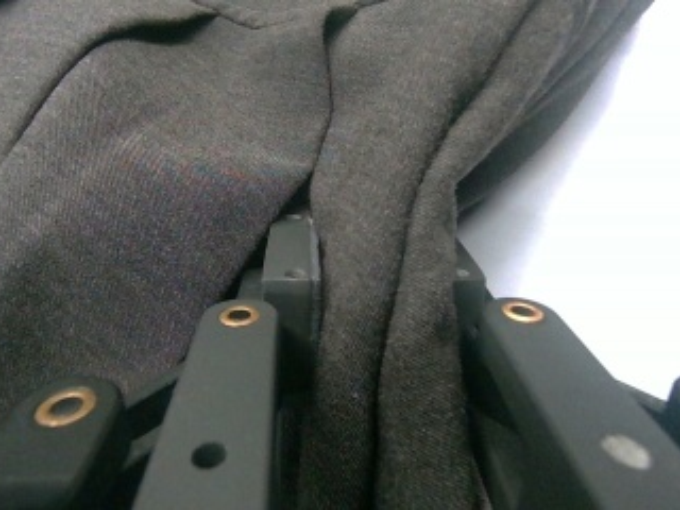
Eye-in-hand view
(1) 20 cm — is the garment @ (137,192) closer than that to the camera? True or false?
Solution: true
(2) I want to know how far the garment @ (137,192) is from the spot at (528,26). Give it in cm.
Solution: about 9.2 cm
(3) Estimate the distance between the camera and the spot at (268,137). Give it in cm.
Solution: about 11.9 cm
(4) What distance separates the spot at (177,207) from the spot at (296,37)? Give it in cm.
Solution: about 6.6 cm
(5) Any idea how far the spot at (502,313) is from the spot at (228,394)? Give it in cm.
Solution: about 4.6 cm
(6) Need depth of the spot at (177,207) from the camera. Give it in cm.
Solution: about 9.9 cm
